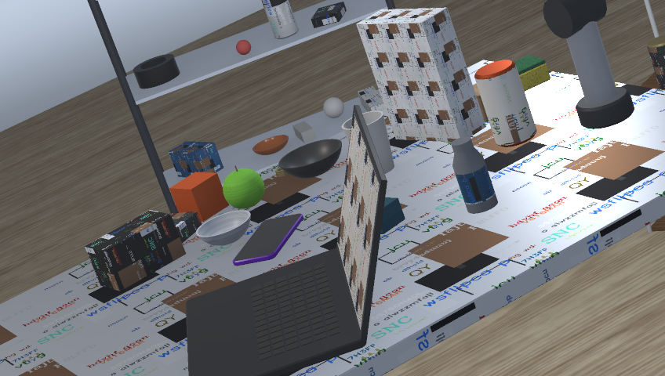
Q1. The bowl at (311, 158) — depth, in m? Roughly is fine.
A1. Roughly 3.3 m.

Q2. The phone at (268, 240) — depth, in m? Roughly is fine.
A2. Roughly 3.0 m.

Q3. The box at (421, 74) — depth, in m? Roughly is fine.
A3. Roughly 3.1 m.

